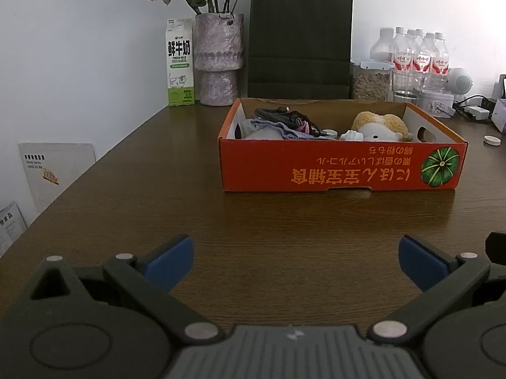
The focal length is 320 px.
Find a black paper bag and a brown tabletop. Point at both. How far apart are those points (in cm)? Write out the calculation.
Black paper bag: pixel (300, 37), depth ≈ 76.0 cm
Brown tabletop: pixel (300, 214), depth ≈ 37.1 cm
Difference in the image plane ≈ 36.2 cm
Depth difference = 76.0 - 37.1 = 38.9 cm
Straight-line distance = √(difference in the image plane² + depth difference²) = √(36.2² + 38.9²) = 53.1 cm
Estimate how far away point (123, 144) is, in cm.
55.6
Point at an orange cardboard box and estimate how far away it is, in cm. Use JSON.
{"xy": [343, 171], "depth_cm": 40.2}
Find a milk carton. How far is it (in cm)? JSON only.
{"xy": [181, 67], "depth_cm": 79.4}
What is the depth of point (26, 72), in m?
0.854
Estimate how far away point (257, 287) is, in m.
0.262
